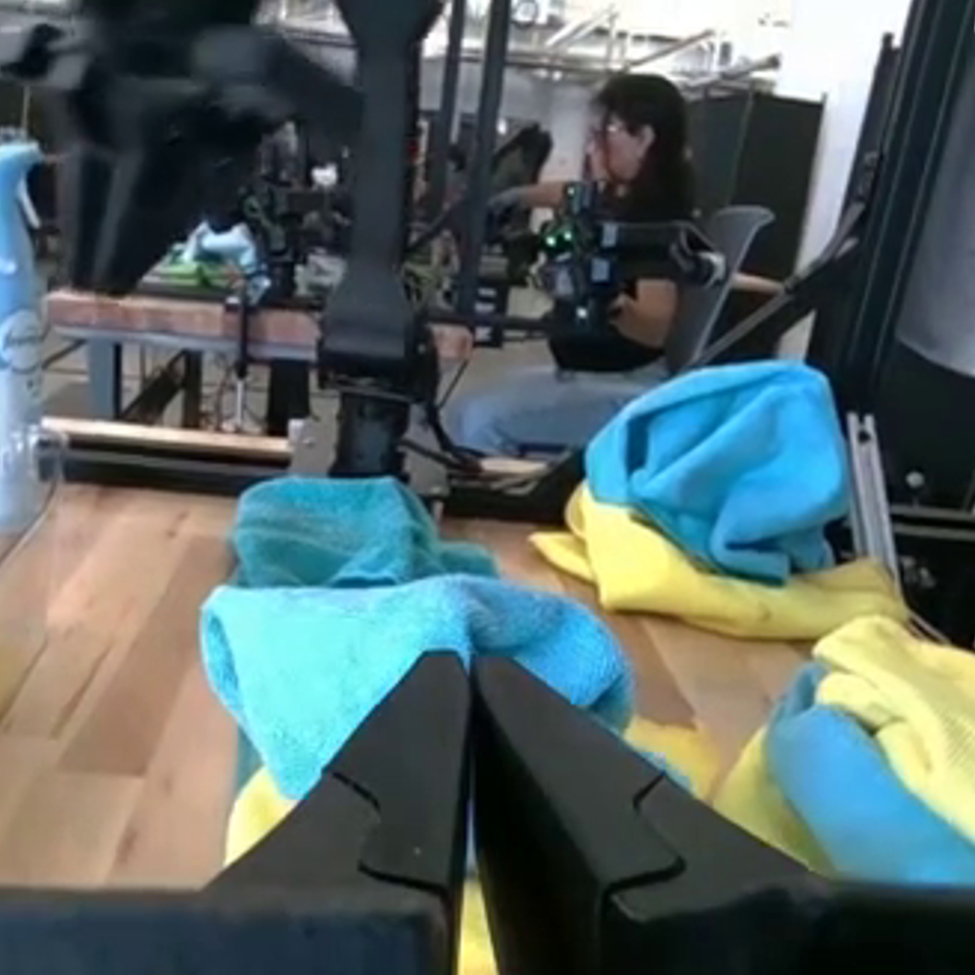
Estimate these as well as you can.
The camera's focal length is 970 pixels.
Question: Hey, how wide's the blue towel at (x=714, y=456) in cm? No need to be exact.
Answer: 16

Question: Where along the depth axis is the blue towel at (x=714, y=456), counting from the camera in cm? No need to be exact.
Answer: 61

